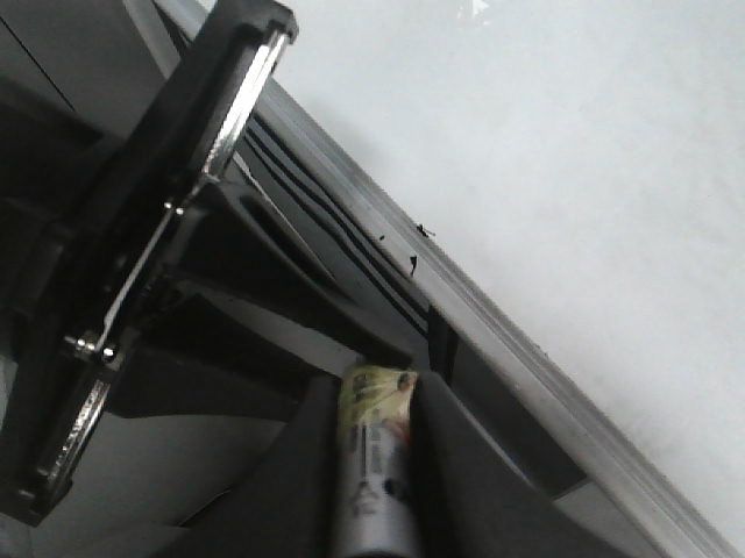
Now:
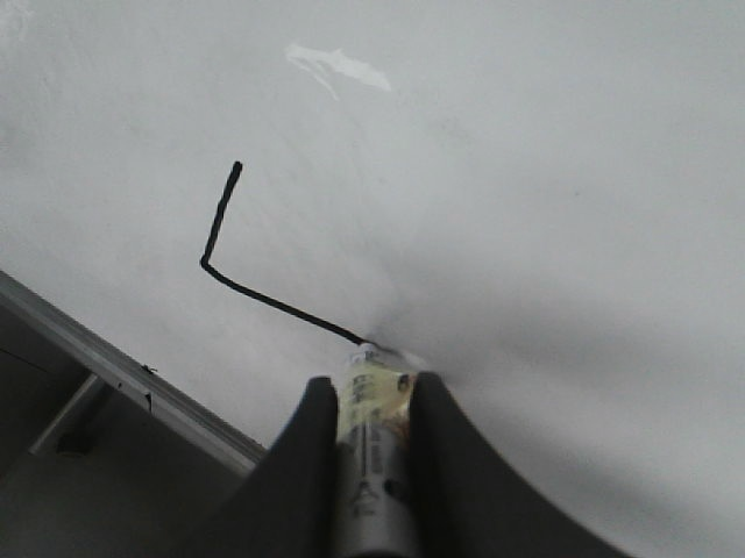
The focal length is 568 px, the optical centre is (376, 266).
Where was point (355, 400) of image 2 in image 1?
moved
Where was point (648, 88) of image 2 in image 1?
out of view
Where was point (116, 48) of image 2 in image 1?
out of view
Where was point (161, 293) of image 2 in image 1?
[484, 148]
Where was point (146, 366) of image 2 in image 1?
[421, 227]
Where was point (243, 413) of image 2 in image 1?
[535, 311]
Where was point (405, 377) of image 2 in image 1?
on the gripper
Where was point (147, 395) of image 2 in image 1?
[412, 258]
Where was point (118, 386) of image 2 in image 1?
[379, 238]
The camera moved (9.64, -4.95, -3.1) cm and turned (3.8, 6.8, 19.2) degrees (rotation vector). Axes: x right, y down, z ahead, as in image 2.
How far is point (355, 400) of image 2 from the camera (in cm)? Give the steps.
Same point in image 1: it moved, so can't triangulate
Depth by eye ≈ 11.7 cm
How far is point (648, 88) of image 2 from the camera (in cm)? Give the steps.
Same point in image 1: out of view, so can't triangulate
Depth by eye ≈ 14.1 cm
